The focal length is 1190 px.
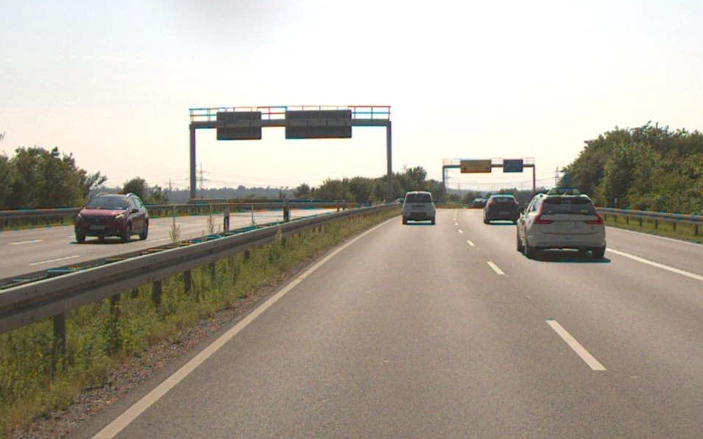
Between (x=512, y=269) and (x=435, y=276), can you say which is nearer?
(x=435, y=276)

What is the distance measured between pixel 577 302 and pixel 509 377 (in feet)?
22.2

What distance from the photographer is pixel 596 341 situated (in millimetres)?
12156

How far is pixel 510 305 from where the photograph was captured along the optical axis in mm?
15861

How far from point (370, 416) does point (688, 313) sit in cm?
795

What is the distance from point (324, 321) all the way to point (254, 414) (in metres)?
5.86

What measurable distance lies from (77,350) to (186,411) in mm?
2139

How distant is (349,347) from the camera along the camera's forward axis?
1172 cm

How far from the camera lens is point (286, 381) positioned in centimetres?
962

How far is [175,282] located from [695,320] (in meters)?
6.90

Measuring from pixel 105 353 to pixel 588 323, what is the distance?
19.4 ft

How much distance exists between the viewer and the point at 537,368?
34.0 feet

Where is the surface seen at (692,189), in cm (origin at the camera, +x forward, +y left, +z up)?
(5037, -1466, 122)

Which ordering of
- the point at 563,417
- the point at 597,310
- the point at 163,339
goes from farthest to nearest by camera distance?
1. the point at 597,310
2. the point at 163,339
3. the point at 563,417

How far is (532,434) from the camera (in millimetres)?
7509

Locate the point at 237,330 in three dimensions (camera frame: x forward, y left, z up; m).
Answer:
(13.12, 1.23, -1.14)

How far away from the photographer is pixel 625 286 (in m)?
19.1

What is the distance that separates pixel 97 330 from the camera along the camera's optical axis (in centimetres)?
1165

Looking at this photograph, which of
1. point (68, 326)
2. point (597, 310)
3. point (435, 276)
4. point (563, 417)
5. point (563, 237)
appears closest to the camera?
point (563, 417)

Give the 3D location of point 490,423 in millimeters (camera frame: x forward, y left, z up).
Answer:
(7789, -913, -1269)

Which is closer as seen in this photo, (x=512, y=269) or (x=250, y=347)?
(x=250, y=347)

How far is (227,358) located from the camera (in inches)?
427
